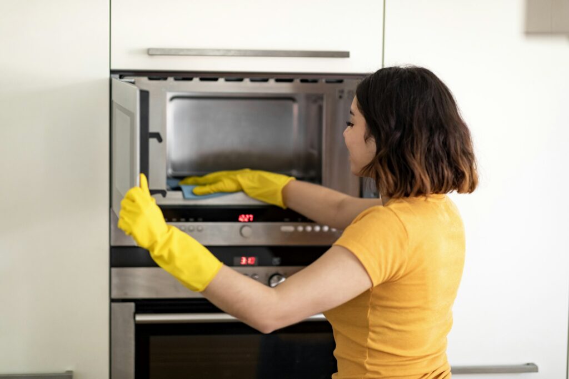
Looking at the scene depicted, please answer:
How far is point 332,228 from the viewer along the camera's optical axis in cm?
157

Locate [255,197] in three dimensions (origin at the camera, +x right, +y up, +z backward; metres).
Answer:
(-0.07, -0.02, -1.53)

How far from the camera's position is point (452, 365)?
5.35 ft

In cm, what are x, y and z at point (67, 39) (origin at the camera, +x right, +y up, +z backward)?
(-46, 32, -145)

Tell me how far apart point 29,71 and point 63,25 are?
0.12 m

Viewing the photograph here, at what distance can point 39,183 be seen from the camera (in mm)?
1473

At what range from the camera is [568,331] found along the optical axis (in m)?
1.65

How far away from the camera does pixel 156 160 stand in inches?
57.9

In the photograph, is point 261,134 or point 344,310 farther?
point 261,134

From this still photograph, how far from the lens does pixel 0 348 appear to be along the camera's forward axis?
58.8 inches

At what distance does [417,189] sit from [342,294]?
8.8 inches

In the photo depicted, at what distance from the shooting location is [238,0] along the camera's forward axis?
1.48 m

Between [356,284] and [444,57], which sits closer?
[356,284]

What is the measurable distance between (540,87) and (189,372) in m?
1.04

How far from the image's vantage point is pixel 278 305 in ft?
3.39

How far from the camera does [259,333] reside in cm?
155

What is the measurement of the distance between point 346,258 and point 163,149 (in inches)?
23.3

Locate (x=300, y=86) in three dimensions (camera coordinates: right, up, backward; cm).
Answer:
(4, 23, -151)

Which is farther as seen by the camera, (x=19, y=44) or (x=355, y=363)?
(x=19, y=44)

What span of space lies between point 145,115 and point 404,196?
18.5 inches

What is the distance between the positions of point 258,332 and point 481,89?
759 mm
